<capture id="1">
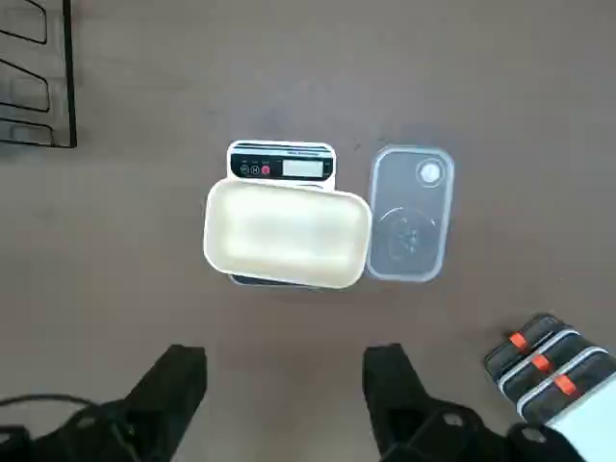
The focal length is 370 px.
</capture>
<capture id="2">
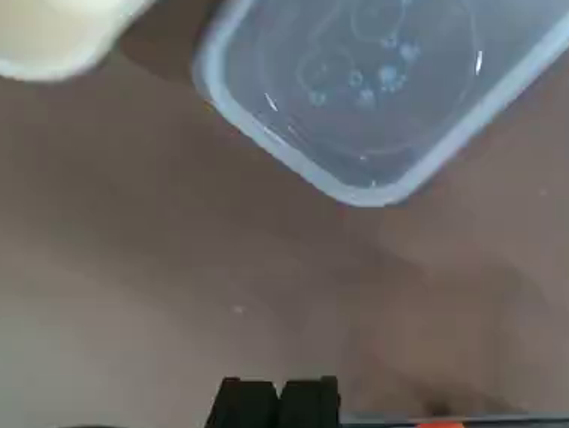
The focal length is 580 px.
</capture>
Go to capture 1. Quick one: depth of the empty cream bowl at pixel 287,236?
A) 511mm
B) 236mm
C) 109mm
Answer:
A
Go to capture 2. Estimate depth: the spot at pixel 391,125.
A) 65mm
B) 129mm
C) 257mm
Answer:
C
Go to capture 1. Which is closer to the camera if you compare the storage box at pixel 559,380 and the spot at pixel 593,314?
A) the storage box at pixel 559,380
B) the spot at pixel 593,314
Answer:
A
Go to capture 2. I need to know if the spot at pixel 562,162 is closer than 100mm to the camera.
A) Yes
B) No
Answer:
B
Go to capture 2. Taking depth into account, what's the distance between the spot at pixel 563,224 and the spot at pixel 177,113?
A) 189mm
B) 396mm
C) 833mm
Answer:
A
